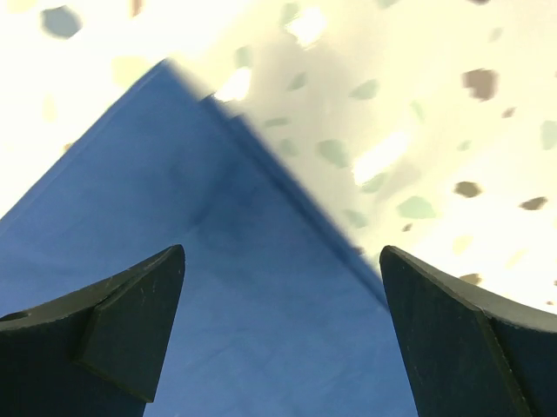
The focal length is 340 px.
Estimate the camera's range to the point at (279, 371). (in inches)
8.3
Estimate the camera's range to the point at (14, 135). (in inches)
5.9
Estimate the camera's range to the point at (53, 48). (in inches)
5.4
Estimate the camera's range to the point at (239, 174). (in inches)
6.3
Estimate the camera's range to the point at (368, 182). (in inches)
6.5
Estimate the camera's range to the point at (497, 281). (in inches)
7.6
